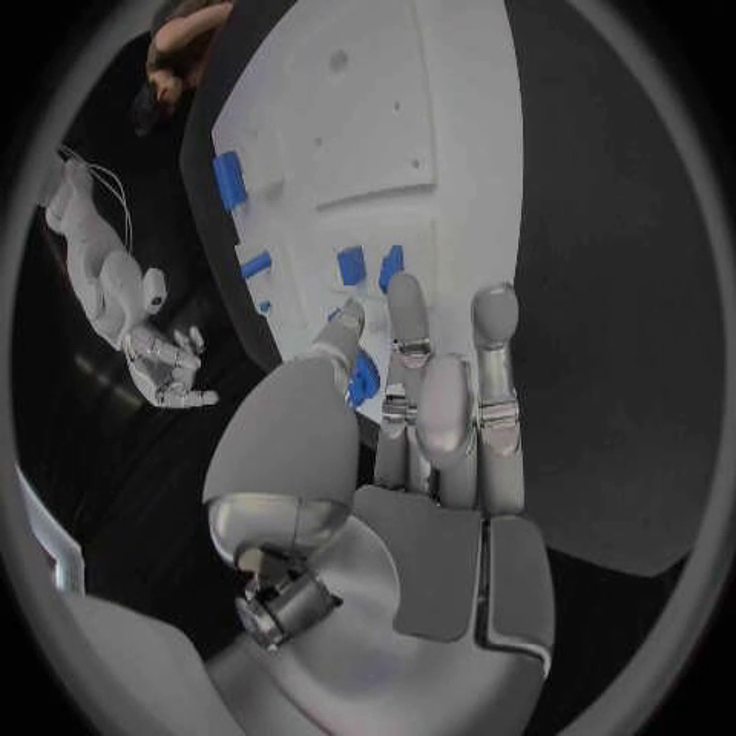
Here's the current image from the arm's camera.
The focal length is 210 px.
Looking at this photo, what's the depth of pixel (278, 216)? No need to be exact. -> Roughly 20 centimetres from the viewpoint.
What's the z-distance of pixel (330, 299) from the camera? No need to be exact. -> Roughly 21 centimetres.
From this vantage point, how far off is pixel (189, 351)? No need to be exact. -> About 22 centimetres.
